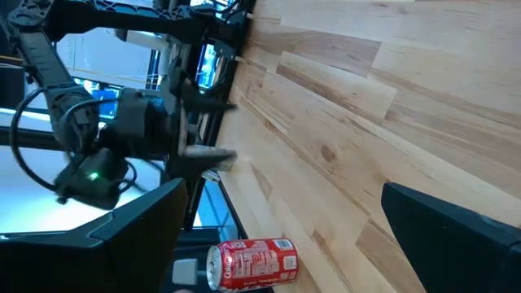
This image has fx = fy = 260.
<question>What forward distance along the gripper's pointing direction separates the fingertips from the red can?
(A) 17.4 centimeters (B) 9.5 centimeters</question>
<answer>(A) 17.4 centimeters</answer>
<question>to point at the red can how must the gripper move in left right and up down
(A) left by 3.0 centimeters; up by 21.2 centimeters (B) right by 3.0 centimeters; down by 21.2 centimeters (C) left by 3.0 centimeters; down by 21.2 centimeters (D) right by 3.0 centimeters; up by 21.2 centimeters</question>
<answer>(C) left by 3.0 centimeters; down by 21.2 centimeters</answer>
